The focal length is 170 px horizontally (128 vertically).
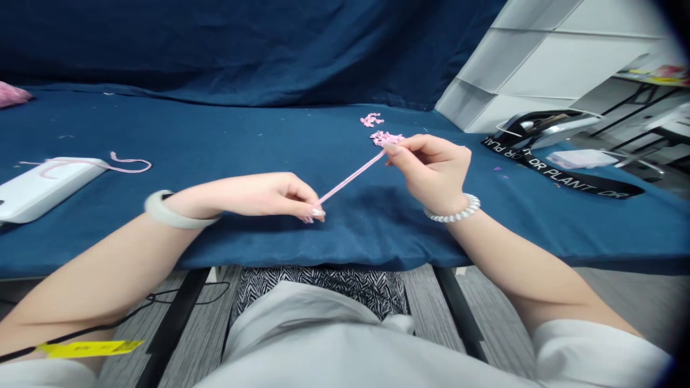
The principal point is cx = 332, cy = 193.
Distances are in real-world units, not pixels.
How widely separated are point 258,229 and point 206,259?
2.90 inches

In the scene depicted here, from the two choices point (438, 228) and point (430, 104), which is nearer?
point (438, 228)

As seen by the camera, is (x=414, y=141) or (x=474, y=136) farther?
(x=474, y=136)

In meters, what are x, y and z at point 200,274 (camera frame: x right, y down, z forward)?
(-0.243, 0.199, 0.314)

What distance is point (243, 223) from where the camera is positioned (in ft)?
0.782

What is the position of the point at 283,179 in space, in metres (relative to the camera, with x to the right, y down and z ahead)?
(-0.049, -0.020, 0.175)

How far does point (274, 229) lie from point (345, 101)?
2.117 feet

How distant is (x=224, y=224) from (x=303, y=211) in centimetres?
13.1

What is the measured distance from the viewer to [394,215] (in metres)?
0.274

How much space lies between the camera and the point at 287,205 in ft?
0.570

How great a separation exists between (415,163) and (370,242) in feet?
0.488

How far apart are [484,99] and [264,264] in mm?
698

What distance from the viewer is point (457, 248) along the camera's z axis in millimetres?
245

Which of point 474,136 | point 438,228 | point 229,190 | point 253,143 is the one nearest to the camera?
point 229,190

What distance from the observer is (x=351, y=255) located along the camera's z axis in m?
0.224

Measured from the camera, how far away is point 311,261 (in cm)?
21.9

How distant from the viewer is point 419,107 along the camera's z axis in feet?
1.975

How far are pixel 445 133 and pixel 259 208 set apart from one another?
604 mm

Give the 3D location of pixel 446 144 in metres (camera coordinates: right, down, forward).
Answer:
(0.105, -0.060, 0.155)

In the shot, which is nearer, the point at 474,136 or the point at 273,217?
the point at 273,217

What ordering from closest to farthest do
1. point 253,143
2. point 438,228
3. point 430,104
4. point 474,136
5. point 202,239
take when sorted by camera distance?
point 202,239, point 438,228, point 253,143, point 474,136, point 430,104

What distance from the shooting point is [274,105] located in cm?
56.4

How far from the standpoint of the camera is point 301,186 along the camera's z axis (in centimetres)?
18.8
